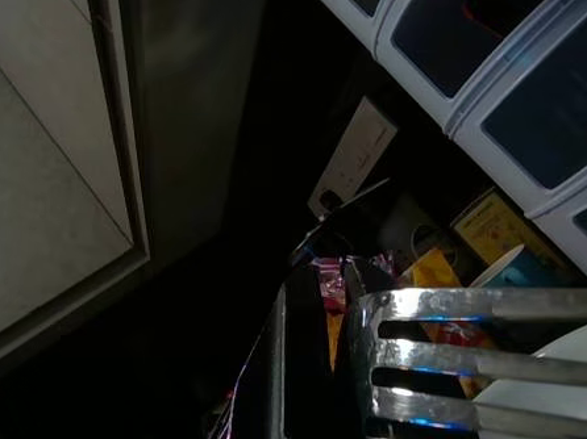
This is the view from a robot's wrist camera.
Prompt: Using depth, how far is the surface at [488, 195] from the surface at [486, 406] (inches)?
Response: 27.2

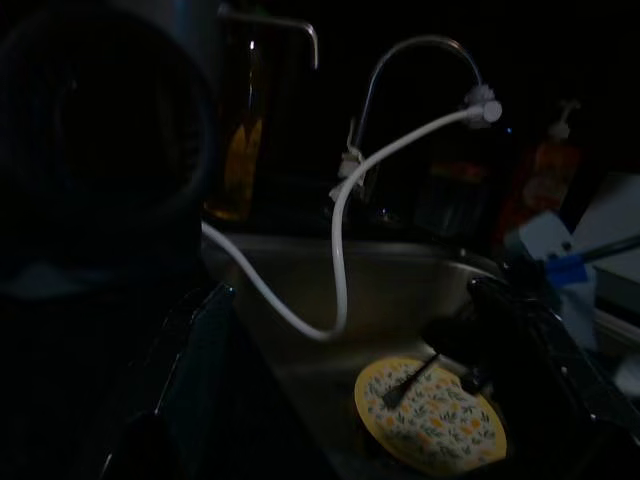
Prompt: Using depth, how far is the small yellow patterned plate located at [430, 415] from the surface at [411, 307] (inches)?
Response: 7.1

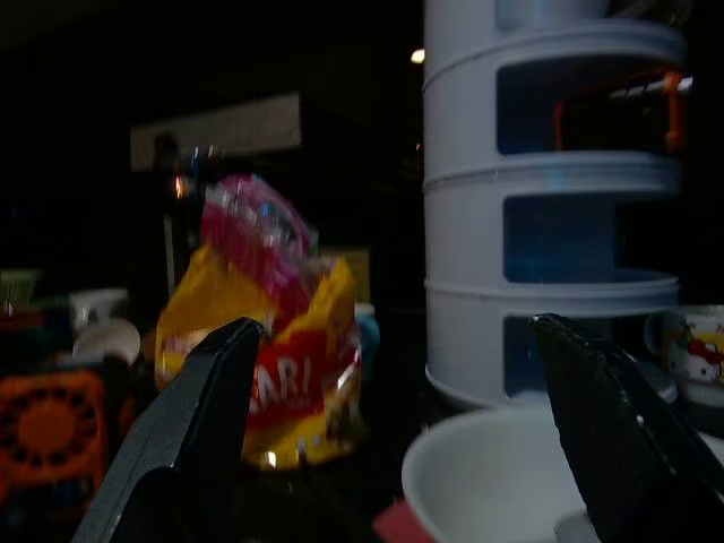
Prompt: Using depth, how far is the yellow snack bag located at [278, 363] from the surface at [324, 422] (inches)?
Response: 2.1

